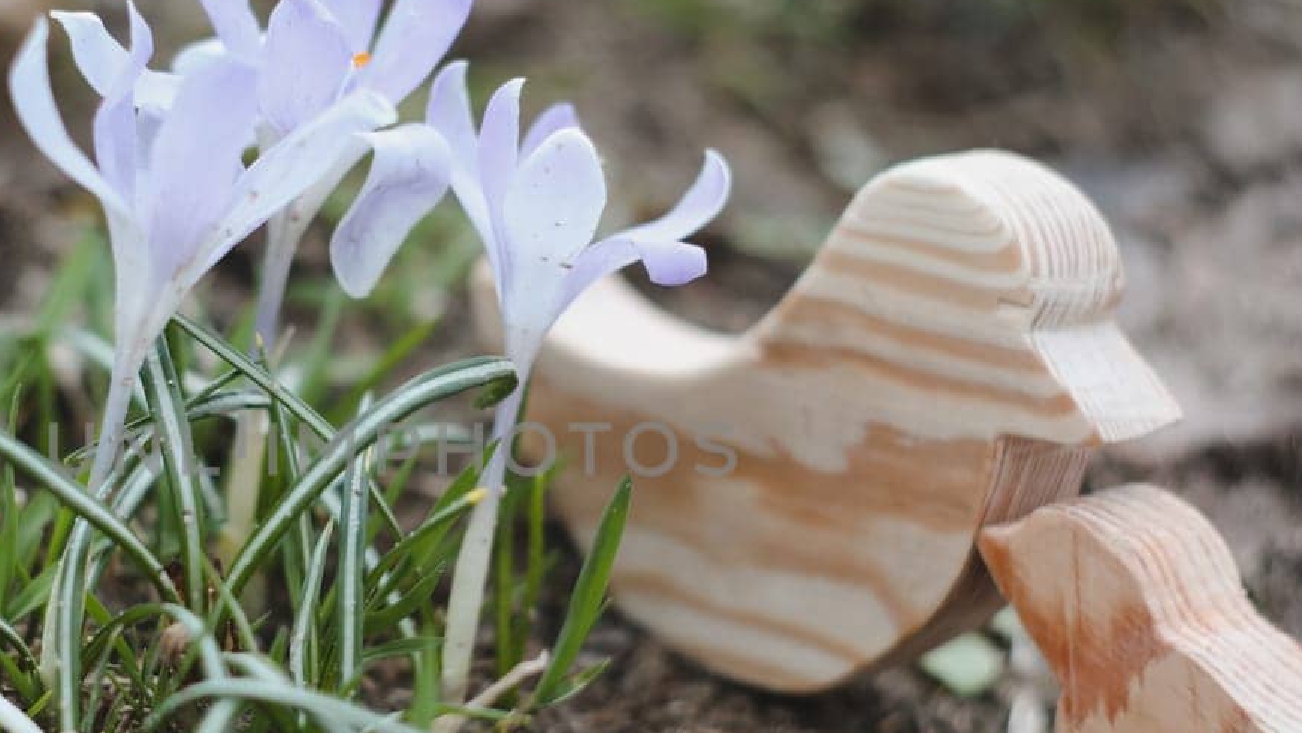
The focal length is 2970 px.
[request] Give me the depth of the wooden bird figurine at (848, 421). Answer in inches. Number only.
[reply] 13.6
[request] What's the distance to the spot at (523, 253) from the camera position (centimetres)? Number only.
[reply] 30.7
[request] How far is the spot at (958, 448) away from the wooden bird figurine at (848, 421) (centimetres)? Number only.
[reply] 1.7
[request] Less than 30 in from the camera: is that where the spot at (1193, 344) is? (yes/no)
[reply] yes
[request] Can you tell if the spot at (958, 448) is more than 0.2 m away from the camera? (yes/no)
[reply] yes
